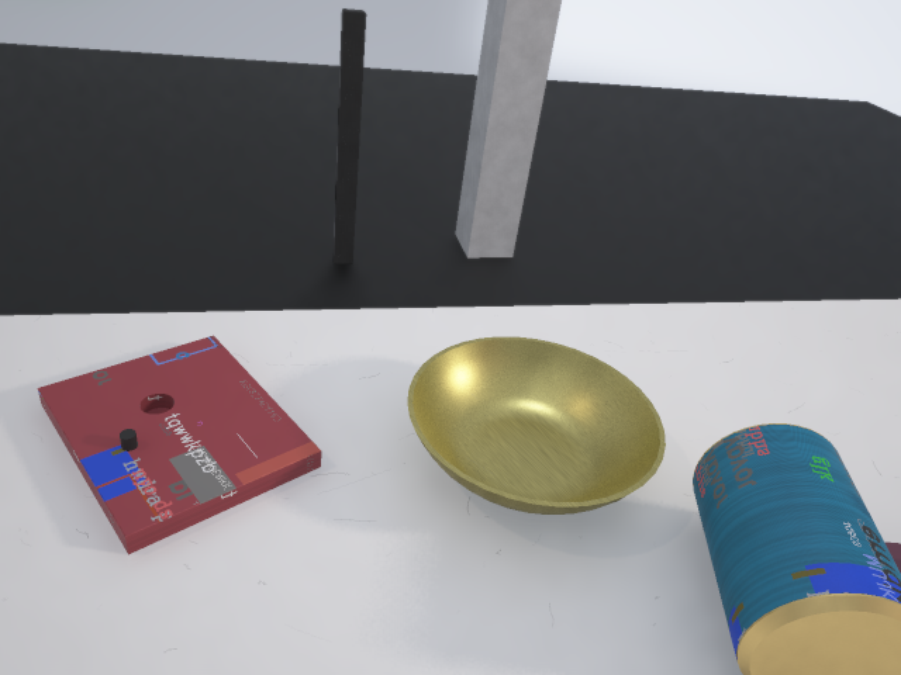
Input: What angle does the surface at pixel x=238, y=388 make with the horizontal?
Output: about 0°
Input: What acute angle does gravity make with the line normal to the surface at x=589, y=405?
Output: about 45°
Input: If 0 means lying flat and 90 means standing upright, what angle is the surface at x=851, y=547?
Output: about 1°
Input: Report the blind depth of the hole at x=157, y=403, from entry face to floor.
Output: about 11mm
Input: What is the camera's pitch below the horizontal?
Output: about 34°
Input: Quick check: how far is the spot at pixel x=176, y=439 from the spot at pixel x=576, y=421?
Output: about 232mm
